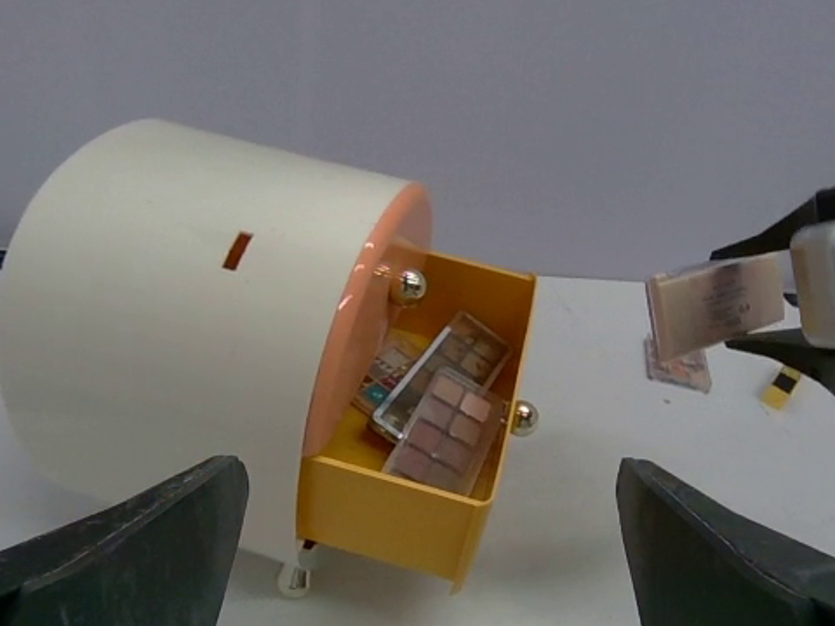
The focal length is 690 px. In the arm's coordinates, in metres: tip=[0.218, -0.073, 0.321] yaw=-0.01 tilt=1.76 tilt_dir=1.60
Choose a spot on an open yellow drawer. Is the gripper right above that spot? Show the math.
Open yellow drawer: pixel (406, 512)
Spot straight below the gripper: below the image
Error right in the image: about 0.013 m
Error up in the image: about 0.118 m
Image right, in the arm's axes = (cos(yaw), sin(yaw)) = (cos(-0.01), sin(-0.01)) = (1.000, -0.010)
Image up, in the arm's axes = (-sin(yaw), cos(yaw)) = (0.010, 1.000)
Move = error right * image right + error up * image up = 0.013 * (1.000, -0.010) + 0.118 * (0.010, 1.000) = (0.014, 0.118) m
Target = tip + move = (0.218, -0.073) + (0.014, 0.118) = (0.232, 0.045) m
Distance to move = sqrt(0.014^2 + 0.118^2) = 0.119 m
Lined up (within 0.02 m)? 0.119 >= 0.02, so no
